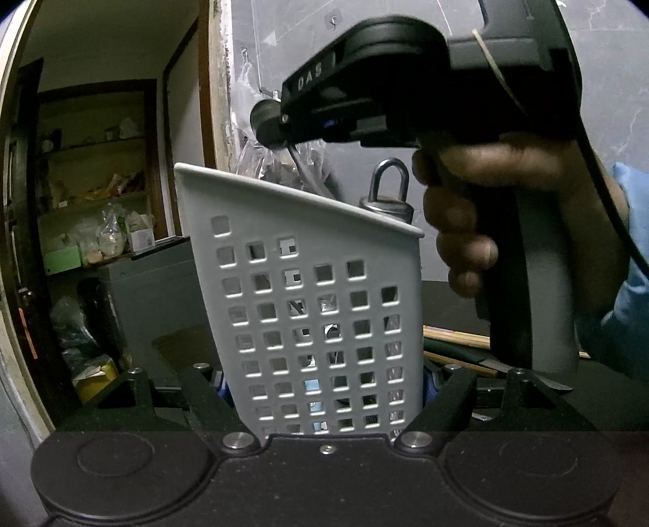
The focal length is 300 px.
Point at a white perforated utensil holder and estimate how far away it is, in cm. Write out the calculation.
Location: (308, 308)
Edges: (204, 302), (421, 302)
Span in the image = 421 − 204 = 217 px
True span ≈ 7.0 cm
Depth = focal length × true span ÷ span in the image = 300 × 7.0 ÷ 217 = 9.7 cm
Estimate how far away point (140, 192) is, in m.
1.59
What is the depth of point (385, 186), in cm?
60.1
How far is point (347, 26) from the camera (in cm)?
52.8
